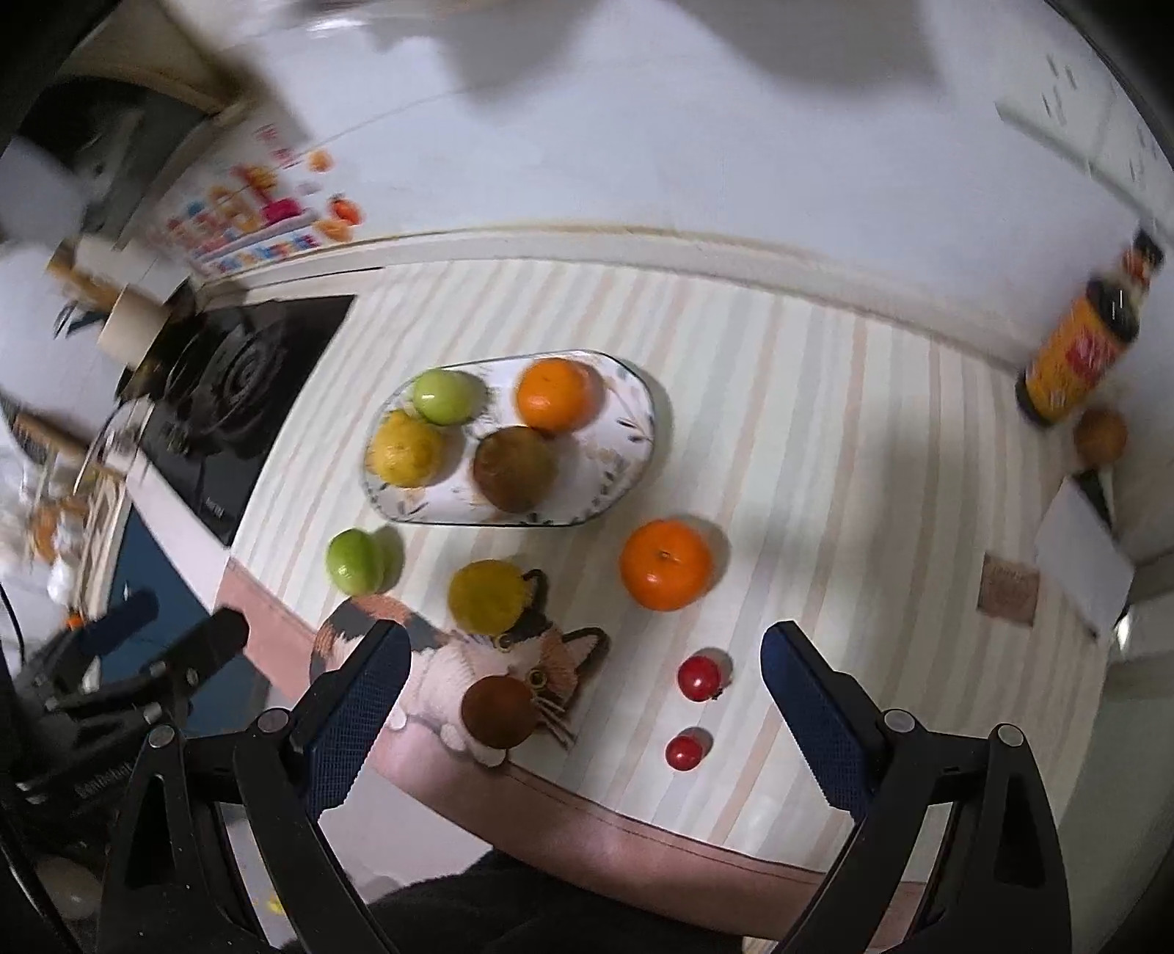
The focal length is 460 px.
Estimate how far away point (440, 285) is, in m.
0.499
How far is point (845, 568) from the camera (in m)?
0.288
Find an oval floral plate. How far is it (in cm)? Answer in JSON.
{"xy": [605, 455], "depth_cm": 35.6}
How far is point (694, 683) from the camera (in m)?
0.271
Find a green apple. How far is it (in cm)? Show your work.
Position in the image: (446, 398)
Edge pixels: (441, 425), (451, 370)
Apparent size = √((451 − 441)² + (425 − 370)²) = 56 px
Real size ≈ 4.8 cm
Distance from the camera = focal length × real size / apparent size = 460 × 4.8 / 56 = 39.4 cm
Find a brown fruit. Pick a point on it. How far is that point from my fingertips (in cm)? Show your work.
Where the fingertips would meet: at (587, 624), depth ≈ 12.9 cm
Brown fruit: at (515, 468), depth ≈ 31.4 cm
Ahead = object depth − fingertip depth = 31.4 − 12.9 = 18.5 cm
Right of the fingertips ≈ -4.9 cm
Down from the fingertips ≈ -5.8 cm
Total distance = √(ahead² + right² + down²) = √(18.5² + (-4.9)² + (-5.8)²) = 20.0 cm
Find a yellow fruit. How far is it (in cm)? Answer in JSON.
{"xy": [405, 455], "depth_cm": 34.3}
